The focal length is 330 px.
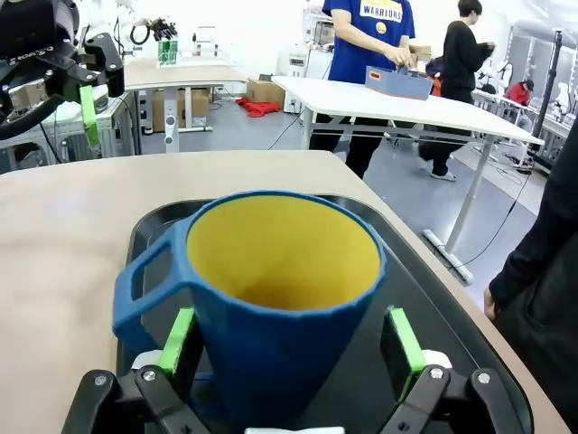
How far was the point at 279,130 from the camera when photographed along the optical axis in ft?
10.841

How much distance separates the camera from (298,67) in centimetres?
383.9

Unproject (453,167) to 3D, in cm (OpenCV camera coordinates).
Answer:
(180.7, -62.7, 324.6)

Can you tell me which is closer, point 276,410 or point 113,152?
point 276,410

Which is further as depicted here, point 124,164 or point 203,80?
point 203,80

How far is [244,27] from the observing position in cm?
366.5

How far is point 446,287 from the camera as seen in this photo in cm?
27.6

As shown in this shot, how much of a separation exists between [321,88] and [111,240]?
3.392ft

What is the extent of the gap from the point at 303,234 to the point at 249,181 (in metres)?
0.310

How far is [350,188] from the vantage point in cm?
44.1

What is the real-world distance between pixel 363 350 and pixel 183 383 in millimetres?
155

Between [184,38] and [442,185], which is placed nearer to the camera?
[442,185]

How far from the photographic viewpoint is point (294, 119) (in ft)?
12.235

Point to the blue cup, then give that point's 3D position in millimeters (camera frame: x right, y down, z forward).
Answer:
(276, 297), at (-5, 31, 135)

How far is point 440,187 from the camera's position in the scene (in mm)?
2734

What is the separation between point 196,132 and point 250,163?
2.857 meters

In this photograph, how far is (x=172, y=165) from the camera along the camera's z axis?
17.50 inches

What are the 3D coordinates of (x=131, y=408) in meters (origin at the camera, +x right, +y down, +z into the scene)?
(-0.050, 0.058, 0.083)
